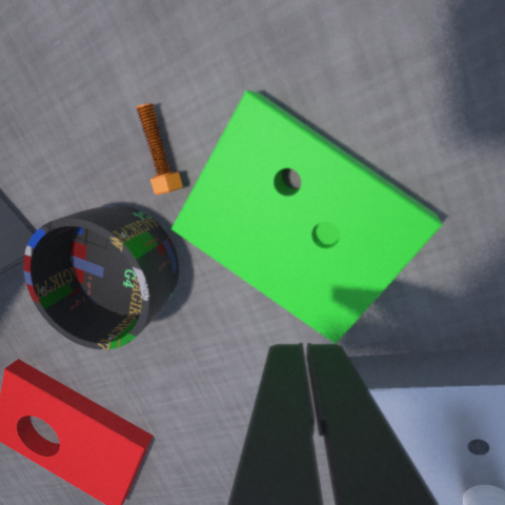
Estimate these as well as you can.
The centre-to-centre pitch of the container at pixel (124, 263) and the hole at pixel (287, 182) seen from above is 7.3 cm.
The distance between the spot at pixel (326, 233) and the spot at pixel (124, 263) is 7.4 cm.
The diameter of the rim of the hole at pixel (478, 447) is 0.6 cm.
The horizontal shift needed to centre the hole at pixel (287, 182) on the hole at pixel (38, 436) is 17.2 cm.
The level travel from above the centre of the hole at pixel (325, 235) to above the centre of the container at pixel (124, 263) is 7.8 cm.
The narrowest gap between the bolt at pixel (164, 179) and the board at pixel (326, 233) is 0.5 cm.
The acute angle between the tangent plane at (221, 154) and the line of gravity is 89°.
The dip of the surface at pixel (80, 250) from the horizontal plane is 0°.
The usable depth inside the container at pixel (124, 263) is 1.9 cm.
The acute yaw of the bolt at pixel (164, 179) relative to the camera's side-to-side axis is 77°.
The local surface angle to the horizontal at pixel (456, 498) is 0°.
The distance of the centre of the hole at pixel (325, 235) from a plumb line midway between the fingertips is 1.6 cm.
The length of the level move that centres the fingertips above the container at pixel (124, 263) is 7.6 cm.
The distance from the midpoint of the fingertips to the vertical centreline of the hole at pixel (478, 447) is 6.6 cm.
